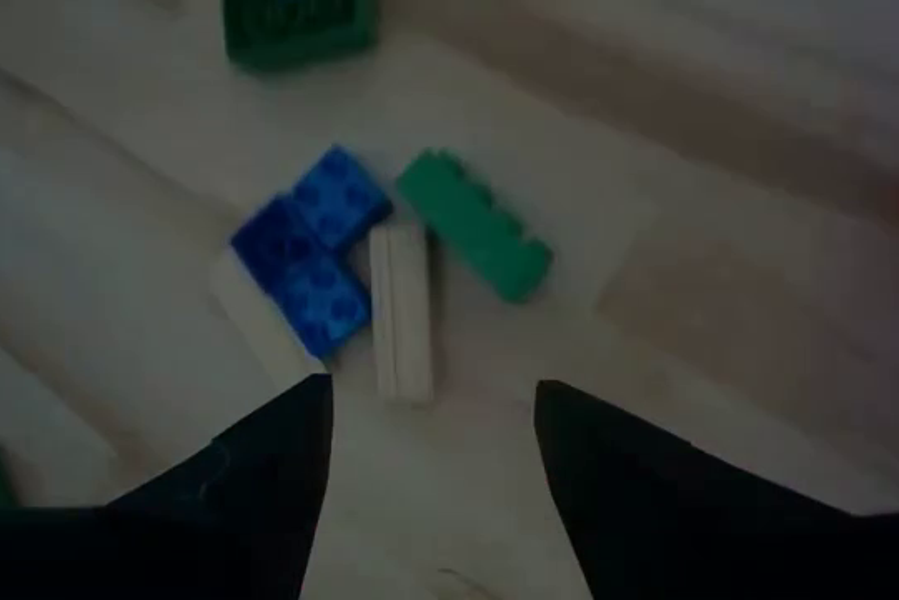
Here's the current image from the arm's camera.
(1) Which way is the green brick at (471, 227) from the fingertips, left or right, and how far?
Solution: 0.019m right
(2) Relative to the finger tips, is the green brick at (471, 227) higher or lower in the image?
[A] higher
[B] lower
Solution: A
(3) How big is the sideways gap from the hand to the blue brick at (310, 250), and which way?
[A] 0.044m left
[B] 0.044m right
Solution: A
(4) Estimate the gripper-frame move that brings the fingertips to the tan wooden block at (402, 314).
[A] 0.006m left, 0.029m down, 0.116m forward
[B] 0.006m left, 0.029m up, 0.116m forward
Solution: A
